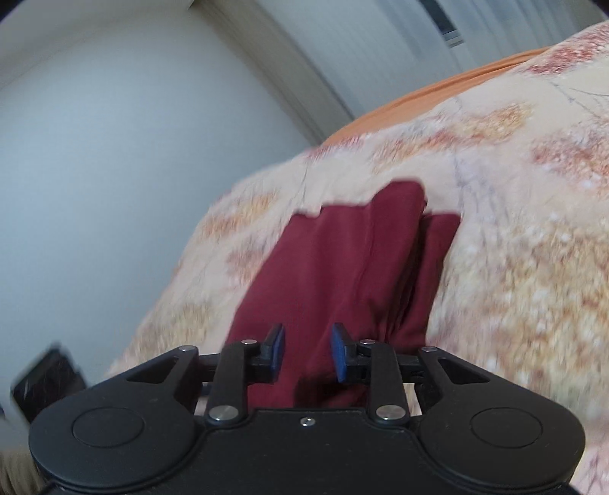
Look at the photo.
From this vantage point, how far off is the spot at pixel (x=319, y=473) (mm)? 41
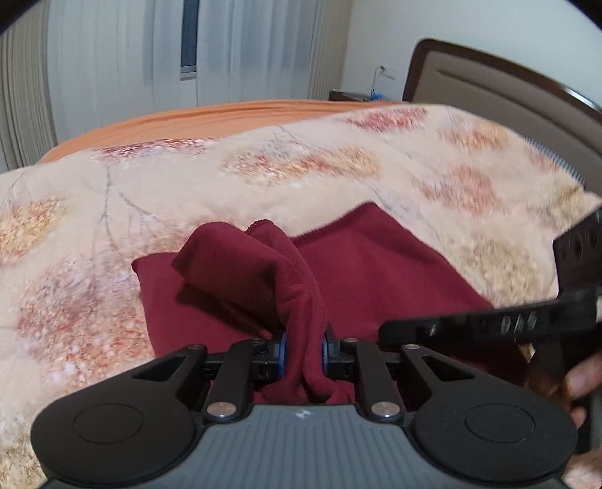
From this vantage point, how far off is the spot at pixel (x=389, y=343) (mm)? 179
